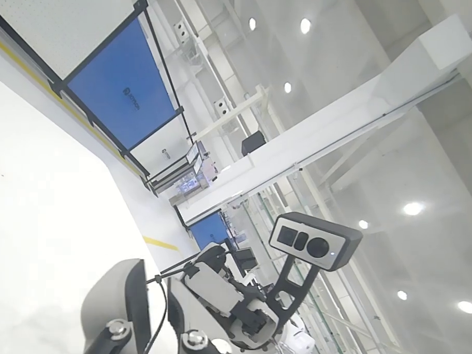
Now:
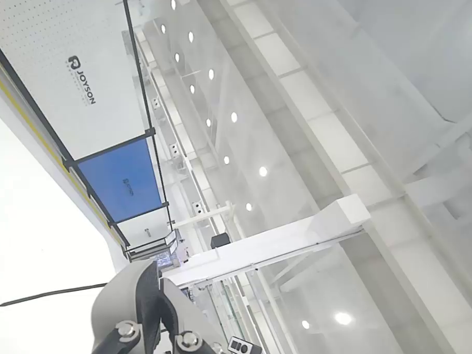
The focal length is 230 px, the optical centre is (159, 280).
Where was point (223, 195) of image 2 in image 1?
[252, 79]
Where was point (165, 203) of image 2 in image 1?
[179, 109]
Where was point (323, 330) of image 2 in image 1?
[385, 227]
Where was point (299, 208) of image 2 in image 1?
[360, 69]
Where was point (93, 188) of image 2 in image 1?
[94, 113]
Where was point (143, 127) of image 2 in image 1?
[131, 1]
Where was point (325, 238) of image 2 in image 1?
[396, 103]
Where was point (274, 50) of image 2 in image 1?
out of view
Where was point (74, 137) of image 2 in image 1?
[55, 49]
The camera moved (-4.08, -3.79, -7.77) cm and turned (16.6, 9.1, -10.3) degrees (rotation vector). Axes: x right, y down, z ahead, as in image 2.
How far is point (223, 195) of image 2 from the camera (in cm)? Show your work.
Match in image 1: (252, 79)
Lens distortion: small
With the camera's turn undone = (252, 79) rotated by (-16.6, -9.1, 10.3) degrees = (222, 193)
Shift in y = 193 - 195 = -2 px, too small to triangulate
Depth ≈ 531.2 cm
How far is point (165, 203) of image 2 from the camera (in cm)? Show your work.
Match in image 1: (179, 109)
Lens distortion: small
With the camera's turn undone = (179, 109) rotated by (-16.6, -9.1, 10.3) degrees = (162, 199)
Shift in y = 199 - 203 = -4 px, too small to triangulate
Depth ≈ 363.0 cm
